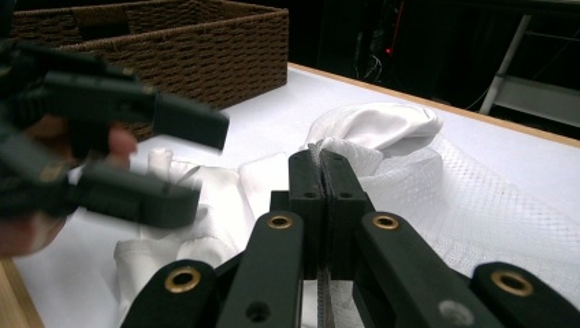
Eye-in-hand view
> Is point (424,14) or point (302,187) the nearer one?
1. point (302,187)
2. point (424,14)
1. point (302,187)
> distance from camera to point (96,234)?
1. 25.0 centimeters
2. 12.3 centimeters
1. 25.0 centimeters
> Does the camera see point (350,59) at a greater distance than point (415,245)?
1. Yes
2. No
1. Yes
